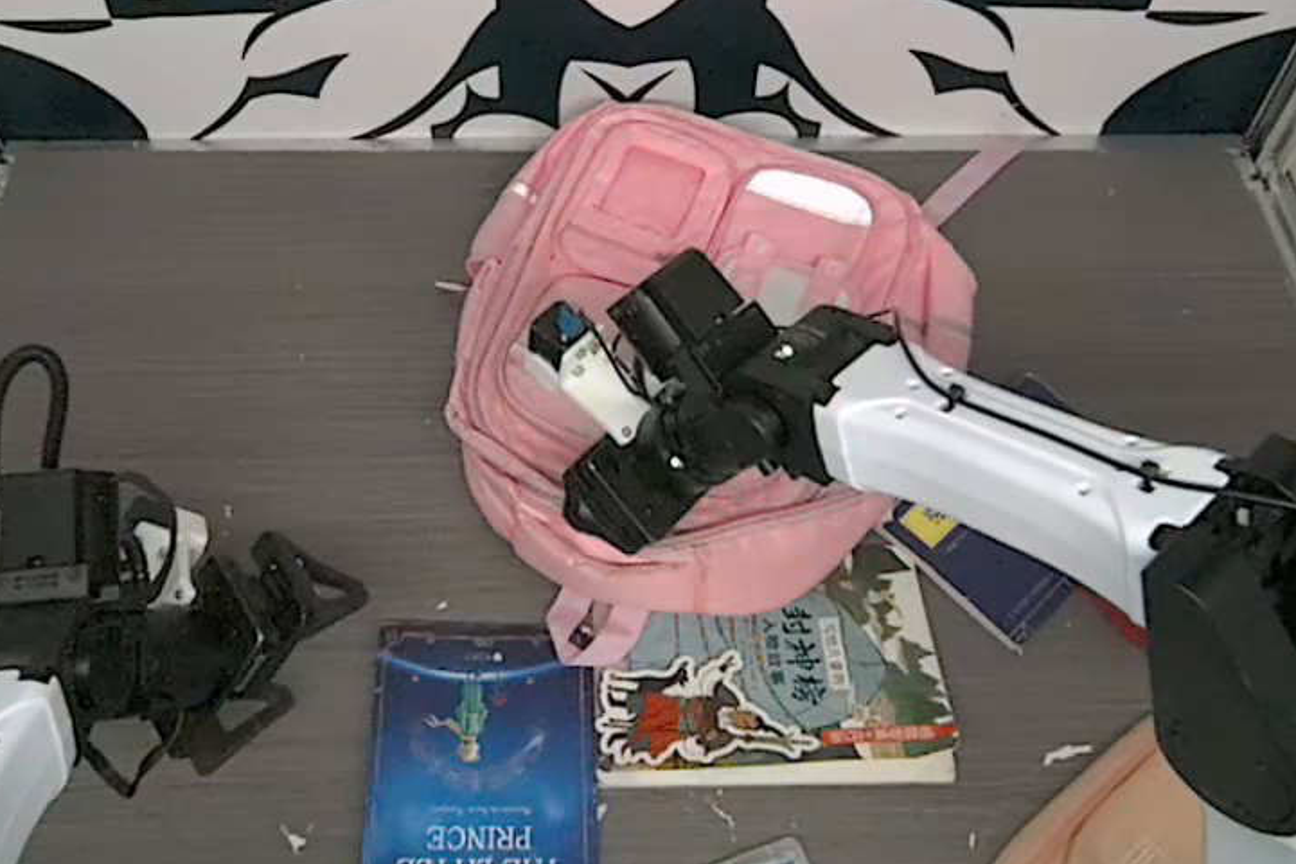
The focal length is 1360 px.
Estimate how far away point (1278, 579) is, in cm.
56.1
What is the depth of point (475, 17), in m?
1.185
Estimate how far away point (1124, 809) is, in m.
0.841
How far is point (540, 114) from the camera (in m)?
1.265
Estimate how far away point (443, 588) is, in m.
0.962
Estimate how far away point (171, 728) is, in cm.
76.6
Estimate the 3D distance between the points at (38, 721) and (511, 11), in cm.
76.1
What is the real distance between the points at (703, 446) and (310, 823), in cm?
35.9
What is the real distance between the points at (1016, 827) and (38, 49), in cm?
99.4
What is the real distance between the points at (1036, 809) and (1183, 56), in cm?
70.3
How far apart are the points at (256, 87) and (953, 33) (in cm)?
62.6
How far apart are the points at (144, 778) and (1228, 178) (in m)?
1.052
